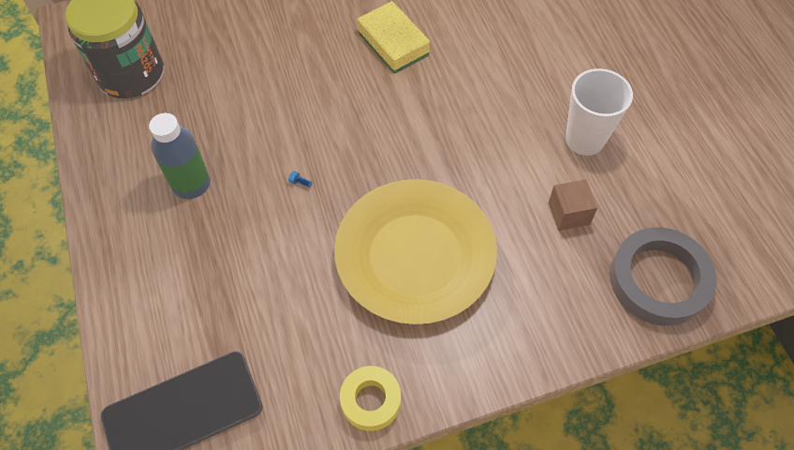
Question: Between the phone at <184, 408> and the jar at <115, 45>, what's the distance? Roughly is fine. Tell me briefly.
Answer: Straight-line distance, the phone at <184, 408> to the jar at <115, 45>: 44cm.

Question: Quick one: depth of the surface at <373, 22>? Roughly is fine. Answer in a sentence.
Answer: The camera sees the surface at <373, 22> at a depth of 98cm.

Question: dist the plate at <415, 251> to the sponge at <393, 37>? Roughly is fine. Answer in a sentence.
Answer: Measured in 3D, the distance from the plate at <415, 251> to the sponge at <393, 37> is 31cm.

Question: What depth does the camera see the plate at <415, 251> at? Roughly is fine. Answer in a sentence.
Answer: The distance from the camera to the plate at <415, 251> is 84cm.

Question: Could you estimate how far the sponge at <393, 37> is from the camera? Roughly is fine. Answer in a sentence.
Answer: The scene depth at the sponge at <393, 37> is 97cm.

